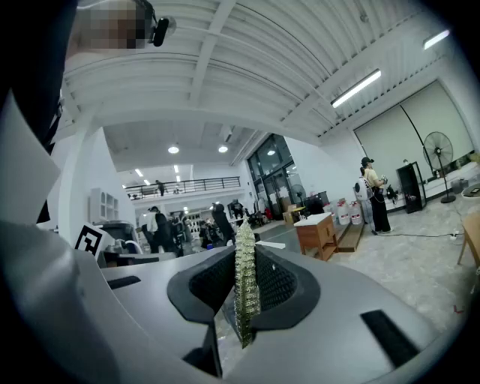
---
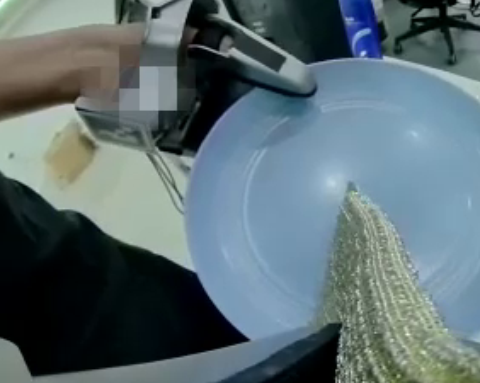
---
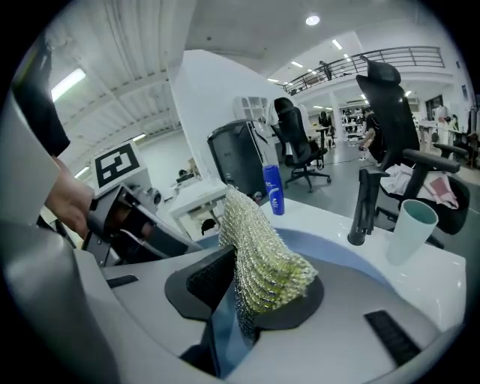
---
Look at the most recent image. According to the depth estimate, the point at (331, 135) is 2.97 m from the camera.
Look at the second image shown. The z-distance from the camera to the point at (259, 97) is 0.23 m.
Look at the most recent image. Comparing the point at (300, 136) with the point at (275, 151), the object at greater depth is the point at (275, 151).
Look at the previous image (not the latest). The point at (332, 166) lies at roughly 0.22 m from the camera.
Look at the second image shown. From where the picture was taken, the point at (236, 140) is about 0.22 m away.
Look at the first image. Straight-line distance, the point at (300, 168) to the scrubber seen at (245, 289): 4.59 m.
